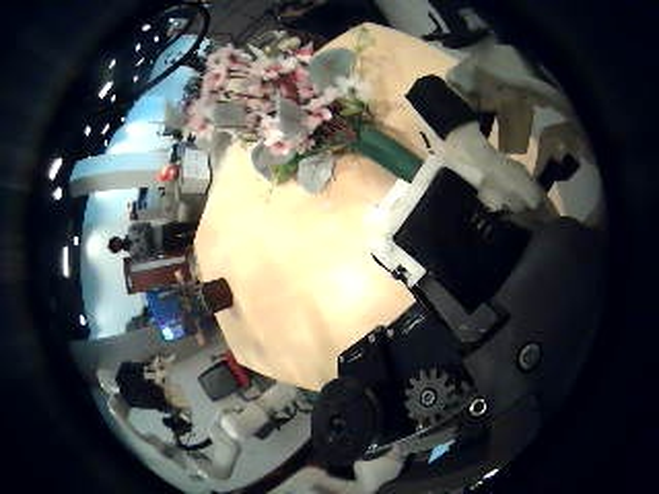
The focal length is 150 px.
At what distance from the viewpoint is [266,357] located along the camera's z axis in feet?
1.402

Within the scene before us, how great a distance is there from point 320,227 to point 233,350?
2.800 ft

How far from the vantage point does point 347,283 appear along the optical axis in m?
0.235

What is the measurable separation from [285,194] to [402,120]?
232 millimetres

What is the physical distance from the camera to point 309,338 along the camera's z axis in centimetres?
29.6

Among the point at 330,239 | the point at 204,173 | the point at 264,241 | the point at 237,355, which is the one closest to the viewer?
the point at 330,239

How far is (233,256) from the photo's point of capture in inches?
17.29

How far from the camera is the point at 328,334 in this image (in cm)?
26.7

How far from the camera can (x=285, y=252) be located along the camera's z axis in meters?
0.303

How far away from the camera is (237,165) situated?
0.380m

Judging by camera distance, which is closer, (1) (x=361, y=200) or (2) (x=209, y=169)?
(1) (x=361, y=200)

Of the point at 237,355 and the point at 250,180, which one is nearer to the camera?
the point at 250,180

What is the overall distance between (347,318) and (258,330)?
0.335 m

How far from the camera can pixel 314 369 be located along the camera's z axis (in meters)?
0.305

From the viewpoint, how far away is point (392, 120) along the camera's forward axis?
165 millimetres

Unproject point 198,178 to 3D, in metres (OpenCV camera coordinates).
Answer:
(-2.118, -1.100, 2.015)

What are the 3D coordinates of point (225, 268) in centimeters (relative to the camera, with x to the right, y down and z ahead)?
(-35.5, 9.0, 49.3)

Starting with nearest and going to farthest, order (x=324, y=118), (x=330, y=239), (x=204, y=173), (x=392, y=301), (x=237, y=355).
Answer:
1. (x=324, y=118)
2. (x=392, y=301)
3. (x=330, y=239)
4. (x=237, y=355)
5. (x=204, y=173)

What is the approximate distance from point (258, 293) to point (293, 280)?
152mm

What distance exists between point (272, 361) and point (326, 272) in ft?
1.329

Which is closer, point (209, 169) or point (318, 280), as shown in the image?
point (318, 280)

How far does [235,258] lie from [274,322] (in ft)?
0.736

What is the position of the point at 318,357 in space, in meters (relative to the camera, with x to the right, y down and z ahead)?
(-0.014, 0.249, 0.291)
